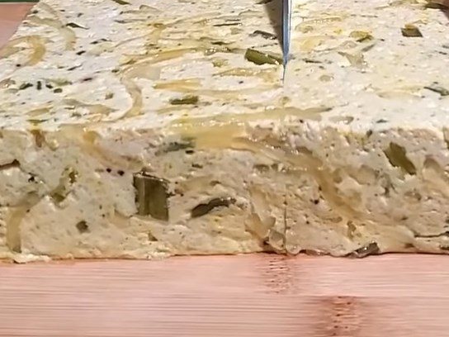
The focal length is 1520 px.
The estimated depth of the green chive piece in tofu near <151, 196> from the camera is 22.1 in.
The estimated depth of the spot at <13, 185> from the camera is 22.1 in.
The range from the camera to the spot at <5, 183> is 22.1 in.
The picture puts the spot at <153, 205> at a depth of 22.2 in.
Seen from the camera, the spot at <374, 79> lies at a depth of 22.6 in.
